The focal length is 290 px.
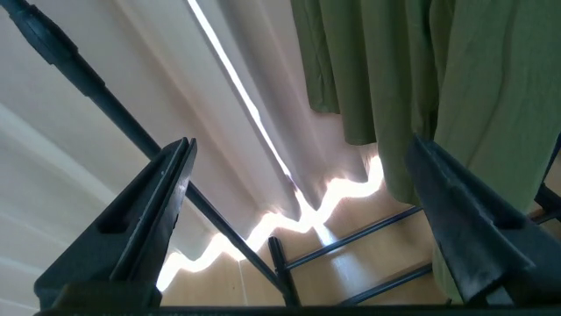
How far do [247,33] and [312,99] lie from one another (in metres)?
0.195

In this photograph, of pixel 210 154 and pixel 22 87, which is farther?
pixel 210 154

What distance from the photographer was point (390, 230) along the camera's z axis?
82.9 cm

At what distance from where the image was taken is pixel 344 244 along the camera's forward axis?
850mm

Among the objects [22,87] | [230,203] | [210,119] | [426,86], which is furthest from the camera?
[230,203]

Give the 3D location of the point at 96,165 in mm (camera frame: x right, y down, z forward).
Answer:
(-407, 19, 649)

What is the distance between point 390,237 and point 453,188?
2.570 feet

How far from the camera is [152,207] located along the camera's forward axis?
0.347 feet

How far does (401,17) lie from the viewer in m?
0.266

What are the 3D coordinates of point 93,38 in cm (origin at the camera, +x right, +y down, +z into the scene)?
(-31.9, -20.7, 49.8)

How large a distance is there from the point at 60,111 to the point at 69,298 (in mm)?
626

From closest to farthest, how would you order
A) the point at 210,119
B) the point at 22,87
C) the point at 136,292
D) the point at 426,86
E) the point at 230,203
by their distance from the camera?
the point at 136,292 → the point at 426,86 → the point at 22,87 → the point at 210,119 → the point at 230,203

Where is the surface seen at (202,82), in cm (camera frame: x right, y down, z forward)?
(-15.2, -15.4, 59.6)

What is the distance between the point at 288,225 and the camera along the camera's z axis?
3.162ft

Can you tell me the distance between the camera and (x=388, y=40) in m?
0.281

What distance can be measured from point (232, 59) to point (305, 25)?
0.497 ft

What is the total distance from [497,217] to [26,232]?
37.92 inches

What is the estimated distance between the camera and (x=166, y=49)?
1.806ft

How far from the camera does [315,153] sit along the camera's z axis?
83.6 centimetres

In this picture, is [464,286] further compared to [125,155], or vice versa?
[125,155]

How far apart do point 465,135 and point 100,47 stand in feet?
1.873

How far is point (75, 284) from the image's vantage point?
0.079 meters

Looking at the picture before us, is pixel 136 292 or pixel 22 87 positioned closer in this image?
pixel 136 292
